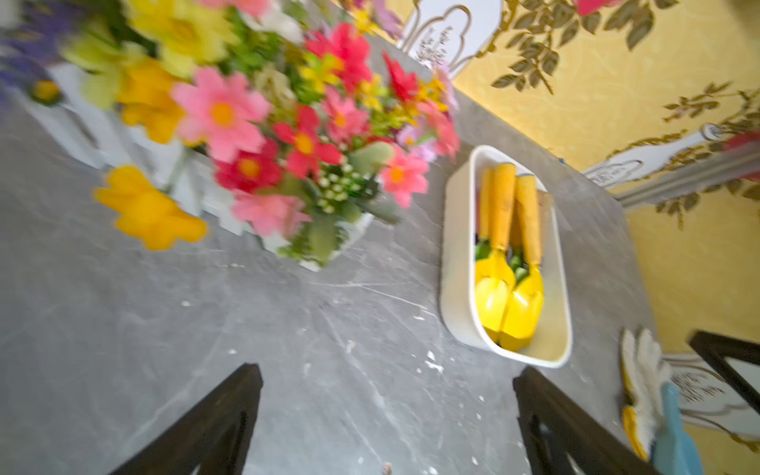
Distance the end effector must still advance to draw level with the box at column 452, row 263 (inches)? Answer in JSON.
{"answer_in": 7.7}
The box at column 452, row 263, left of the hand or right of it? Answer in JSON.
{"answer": "right"}
